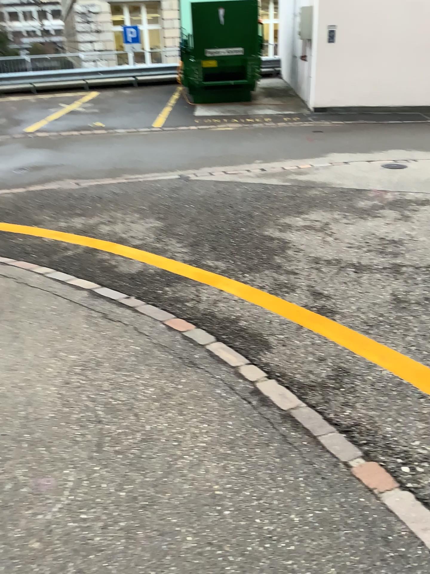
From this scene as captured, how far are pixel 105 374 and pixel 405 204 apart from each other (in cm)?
344

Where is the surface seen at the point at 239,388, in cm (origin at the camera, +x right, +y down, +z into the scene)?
(11, 46, 203)

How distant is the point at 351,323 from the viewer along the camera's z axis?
2.55 metres

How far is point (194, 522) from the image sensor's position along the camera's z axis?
4.73 ft

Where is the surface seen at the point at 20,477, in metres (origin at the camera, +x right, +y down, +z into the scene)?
(-0.67, 0.68, 1.63)

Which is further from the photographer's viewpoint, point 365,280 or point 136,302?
point 365,280

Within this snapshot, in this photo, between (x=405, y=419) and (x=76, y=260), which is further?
(x=76, y=260)

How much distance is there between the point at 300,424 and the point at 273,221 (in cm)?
256

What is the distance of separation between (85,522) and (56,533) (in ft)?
0.29

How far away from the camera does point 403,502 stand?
1471 mm

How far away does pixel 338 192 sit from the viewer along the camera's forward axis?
16.0ft

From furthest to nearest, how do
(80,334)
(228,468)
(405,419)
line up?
(80,334) → (405,419) → (228,468)

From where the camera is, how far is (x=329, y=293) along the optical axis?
2.87 metres

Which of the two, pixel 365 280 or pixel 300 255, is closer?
pixel 365 280

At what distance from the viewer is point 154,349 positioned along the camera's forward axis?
2.33 m

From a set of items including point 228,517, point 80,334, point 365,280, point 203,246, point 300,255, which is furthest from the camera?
point 203,246

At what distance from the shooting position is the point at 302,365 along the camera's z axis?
220 cm

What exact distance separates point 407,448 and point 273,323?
103cm

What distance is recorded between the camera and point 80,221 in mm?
4309

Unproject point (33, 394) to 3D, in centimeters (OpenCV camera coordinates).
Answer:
(-77, 49, 203)

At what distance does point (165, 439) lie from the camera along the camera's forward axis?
1.77 metres

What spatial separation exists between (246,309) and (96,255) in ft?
4.68

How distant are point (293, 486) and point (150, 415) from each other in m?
0.64
